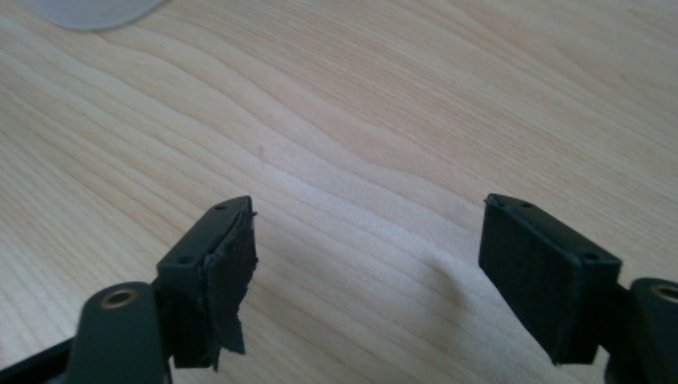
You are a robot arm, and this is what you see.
depth of the point at 256,92 = 5.9 inches
the point at 531,223 distance from viewpoint = 3.0 inches
camera distance the point at 342,34 minus the point at 165,220 = 1.9 inches
the point at 374,308/the point at 597,125 closer to camera = the point at 374,308
distance from camera to the point at 24,157 = 5.1 inches
